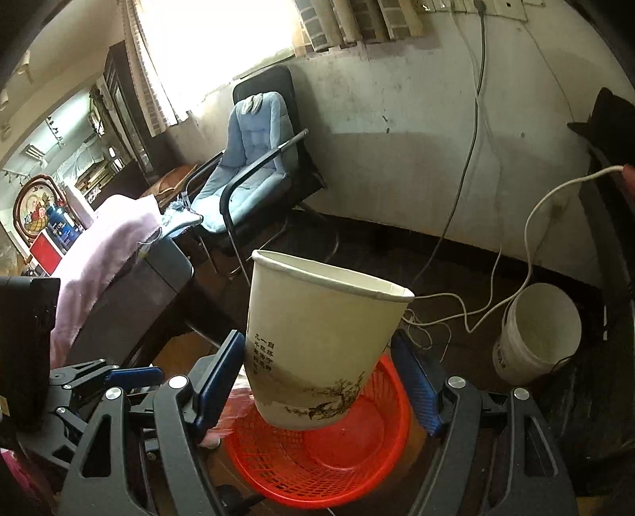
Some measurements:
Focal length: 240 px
- At what distance from the camera does point <399, 339> appear?
1: 10.4 centimetres
2: 22.5 centimetres
- 1
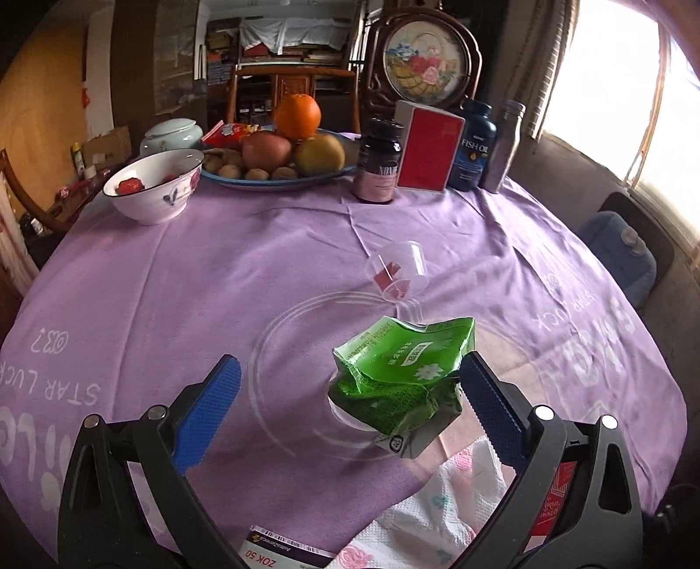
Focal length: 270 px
- At what distance from the camera does point <210, 242> appear?
1: 12.9 centimetres
2: 26.4 centimetres
3: 54.0 centimetres
- 2
